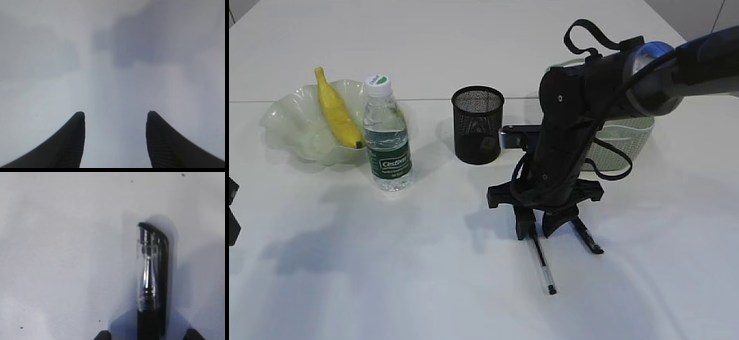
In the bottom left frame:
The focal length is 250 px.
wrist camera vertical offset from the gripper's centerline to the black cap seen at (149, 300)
up: 2.4 cm
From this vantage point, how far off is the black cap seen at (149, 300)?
10.5 cm
